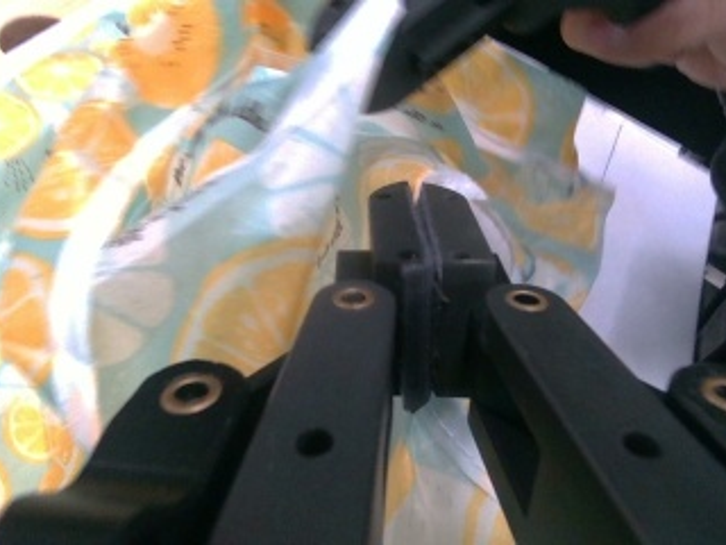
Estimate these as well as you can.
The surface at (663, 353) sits 34.4 cm from the camera.
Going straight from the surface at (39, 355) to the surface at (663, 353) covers 38.2 cm.
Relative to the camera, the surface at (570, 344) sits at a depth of 6.9 cm.
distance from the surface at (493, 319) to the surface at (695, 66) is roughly 16.1 cm
